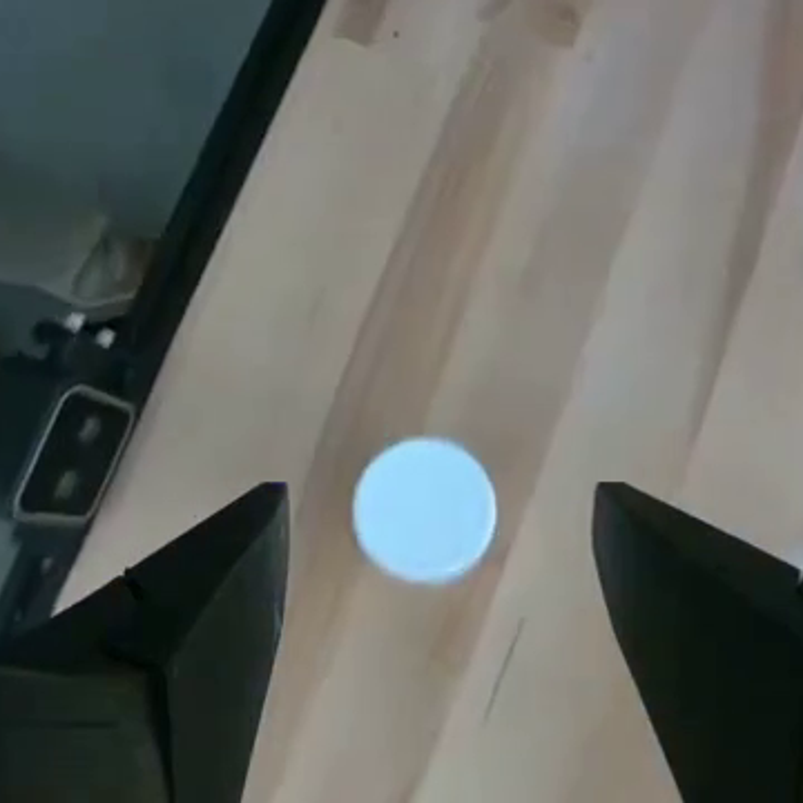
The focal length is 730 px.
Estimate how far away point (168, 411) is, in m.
0.26
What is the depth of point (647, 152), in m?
0.27
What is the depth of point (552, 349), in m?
0.26
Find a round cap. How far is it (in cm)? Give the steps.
Pixel: (424, 498)
Edge pixels: (424, 438), (424, 583)
Apparent size = 583 - 438 = 145 px
Real size ~ 3.7 cm
Distance from the camera = focal length * real size / apparent size = 730 * 3.7 / 145 = 18.6 cm
